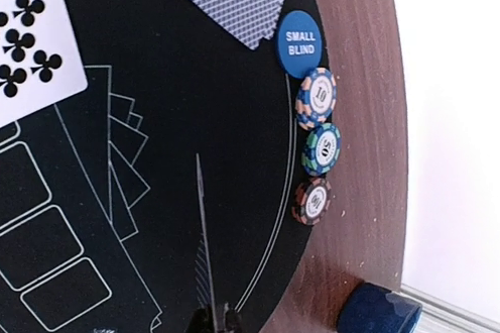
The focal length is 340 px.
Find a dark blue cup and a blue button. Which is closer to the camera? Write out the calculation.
Dark blue cup: pixel (378, 319), depth ≈ 32.8 cm
Blue button: pixel (299, 33), depth ≈ 22.8 cm
Compare the depths: 22.8 < 32.8
Answer: blue button
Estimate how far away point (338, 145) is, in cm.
26.7
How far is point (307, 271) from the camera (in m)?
0.30
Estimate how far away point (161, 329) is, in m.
0.21
